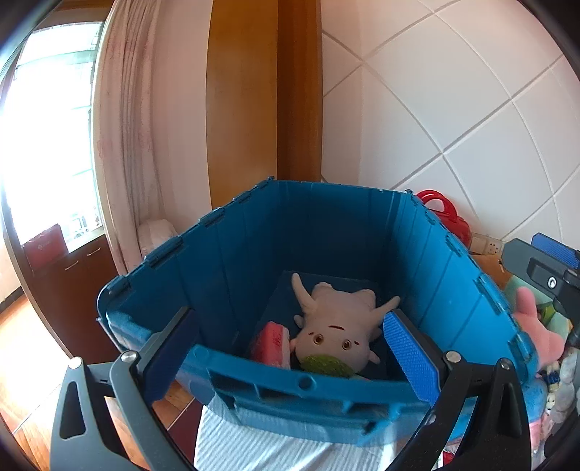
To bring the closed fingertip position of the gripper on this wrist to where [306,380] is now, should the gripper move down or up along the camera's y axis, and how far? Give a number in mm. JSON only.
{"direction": "down", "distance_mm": 48}

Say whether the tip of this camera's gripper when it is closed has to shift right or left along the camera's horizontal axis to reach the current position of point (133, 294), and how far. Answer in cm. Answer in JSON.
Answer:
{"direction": "left", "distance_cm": 16.0}

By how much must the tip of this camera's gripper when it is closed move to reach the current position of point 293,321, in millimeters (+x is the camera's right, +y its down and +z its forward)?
(11, 155, 404)

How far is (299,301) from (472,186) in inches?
28.15

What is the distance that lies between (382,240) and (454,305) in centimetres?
41.2

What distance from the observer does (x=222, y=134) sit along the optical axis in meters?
0.700

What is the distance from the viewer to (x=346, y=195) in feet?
1.965

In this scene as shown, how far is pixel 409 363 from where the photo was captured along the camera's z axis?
3.05 inches

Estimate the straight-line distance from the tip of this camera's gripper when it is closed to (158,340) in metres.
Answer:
0.078

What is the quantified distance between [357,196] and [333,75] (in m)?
0.464

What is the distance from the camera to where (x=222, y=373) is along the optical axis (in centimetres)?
11.9

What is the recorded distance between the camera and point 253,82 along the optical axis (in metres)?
0.575

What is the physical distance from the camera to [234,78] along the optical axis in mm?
586

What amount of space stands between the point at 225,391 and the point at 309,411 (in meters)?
0.060

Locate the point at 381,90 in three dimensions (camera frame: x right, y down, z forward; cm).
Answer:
(31.1, -52.5, 57.2)

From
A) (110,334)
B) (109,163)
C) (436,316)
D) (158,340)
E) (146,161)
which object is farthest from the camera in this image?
(146,161)

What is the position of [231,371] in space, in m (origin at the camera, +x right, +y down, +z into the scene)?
(-0.036, 0.079, 0.121)

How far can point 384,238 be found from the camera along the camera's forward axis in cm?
62.0

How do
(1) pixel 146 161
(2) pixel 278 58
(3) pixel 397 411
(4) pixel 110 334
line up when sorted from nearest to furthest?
(3) pixel 397 411 < (4) pixel 110 334 < (2) pixel 278 58 < (1) pixel 146 161

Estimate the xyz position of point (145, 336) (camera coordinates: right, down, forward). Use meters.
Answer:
(-0.112, 0.071, 0.136)

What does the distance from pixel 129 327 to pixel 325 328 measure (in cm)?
33.6

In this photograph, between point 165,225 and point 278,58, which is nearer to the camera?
point 278,58

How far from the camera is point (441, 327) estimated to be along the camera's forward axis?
0.249 metres

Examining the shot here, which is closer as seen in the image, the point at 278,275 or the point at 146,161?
the point at 278,275

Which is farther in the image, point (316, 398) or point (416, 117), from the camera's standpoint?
point (416, 117)

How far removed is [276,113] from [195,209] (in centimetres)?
76.5

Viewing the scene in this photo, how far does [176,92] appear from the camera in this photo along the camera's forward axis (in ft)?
2.862
